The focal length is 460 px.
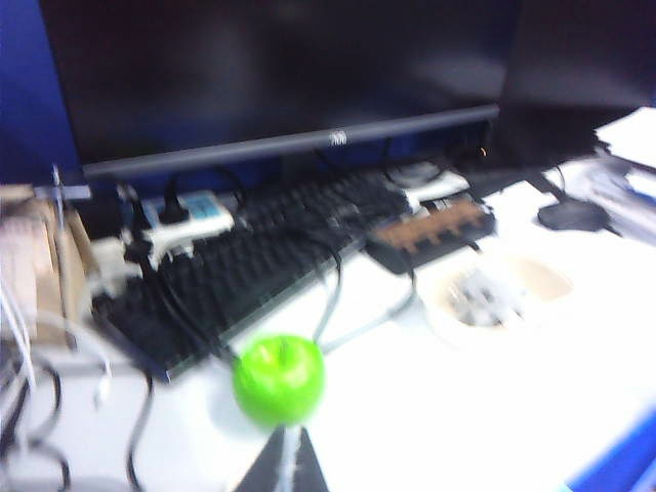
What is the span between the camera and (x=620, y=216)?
0.751m

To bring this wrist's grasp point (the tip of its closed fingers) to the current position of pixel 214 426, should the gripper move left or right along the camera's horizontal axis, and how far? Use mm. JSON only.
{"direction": "left", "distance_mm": 96}

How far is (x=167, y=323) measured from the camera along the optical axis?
45.8cm

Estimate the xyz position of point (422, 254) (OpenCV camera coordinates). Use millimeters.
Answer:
(112, 10, 605)

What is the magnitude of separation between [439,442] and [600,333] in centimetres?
25.7

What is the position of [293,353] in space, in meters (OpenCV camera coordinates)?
(-0.036, 0.089, 0.389)

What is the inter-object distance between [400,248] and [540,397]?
23.7 cm

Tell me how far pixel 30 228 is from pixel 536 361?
0.519m

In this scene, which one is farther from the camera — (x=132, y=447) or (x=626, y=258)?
(x=626, y=258)

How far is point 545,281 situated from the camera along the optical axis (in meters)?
0.567

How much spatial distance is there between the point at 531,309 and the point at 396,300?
0.150m

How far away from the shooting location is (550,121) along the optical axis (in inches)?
32.02

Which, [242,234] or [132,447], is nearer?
[132,447]

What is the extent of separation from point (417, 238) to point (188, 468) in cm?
39.0

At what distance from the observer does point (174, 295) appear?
47.3cm

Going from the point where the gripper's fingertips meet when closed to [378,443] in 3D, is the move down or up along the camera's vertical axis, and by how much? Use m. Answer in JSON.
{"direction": "down", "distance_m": 0.130}

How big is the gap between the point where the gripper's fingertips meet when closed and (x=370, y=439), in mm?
337

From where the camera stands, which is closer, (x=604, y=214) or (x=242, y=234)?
(x=242, y=234)

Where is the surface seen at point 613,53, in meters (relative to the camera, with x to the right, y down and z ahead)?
(0.445, -0.311, 0.750)

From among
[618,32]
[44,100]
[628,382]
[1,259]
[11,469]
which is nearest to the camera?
[11,469]

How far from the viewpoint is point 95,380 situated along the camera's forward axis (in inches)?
17.23

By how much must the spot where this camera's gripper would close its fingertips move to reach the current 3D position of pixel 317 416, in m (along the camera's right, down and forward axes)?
(-0.008, 0.114, 0.324)

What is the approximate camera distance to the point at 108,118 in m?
0.472

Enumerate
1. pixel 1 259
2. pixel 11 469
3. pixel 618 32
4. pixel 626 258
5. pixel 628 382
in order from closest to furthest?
pixel 11 469 < pixel 1 259 < pixel 628 382 < pixel 626 258 < pixel 618 32

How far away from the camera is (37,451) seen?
0.375m

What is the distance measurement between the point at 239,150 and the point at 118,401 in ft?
0.991

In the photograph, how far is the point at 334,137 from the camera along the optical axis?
621 mm
